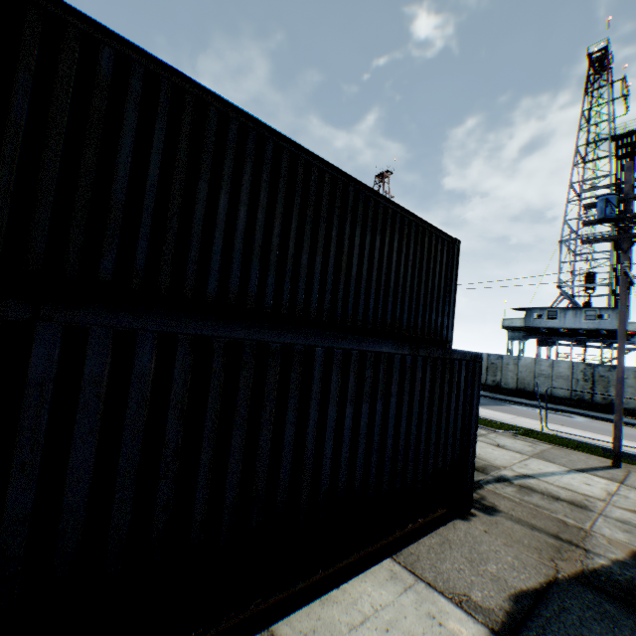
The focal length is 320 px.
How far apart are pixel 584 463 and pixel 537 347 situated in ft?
110

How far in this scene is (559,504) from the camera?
6770 mm

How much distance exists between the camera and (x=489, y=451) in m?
10.1

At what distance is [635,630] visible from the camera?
11.9ft

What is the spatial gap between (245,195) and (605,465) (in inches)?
513

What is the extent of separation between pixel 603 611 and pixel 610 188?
127 feet

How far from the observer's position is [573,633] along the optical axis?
11.5ft

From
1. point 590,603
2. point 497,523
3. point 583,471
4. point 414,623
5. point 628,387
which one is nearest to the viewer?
point 414,623

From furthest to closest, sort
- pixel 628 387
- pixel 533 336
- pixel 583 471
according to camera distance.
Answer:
pixel 533 336 → pixel 628 387 → pixel 583 471

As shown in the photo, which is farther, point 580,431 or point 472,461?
point 580,431

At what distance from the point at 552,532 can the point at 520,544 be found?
3.26 ft

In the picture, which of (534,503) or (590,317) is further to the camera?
(590,317)

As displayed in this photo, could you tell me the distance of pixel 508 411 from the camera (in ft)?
64.4

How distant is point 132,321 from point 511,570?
5.77 meters

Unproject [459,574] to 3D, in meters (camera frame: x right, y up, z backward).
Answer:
(1.89, -3.43, -4.25)

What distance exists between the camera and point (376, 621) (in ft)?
11.1

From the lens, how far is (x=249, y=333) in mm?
3041

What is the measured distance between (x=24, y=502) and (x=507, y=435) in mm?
14394

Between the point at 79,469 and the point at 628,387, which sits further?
the point at 628,387

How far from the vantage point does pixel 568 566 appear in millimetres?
4672

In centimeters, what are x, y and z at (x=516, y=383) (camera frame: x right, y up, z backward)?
(1670, -548, -2678)

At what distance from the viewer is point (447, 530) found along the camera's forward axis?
5.30m

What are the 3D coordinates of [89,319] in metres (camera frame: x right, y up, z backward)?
(-1.60, -0.01, -2.23)
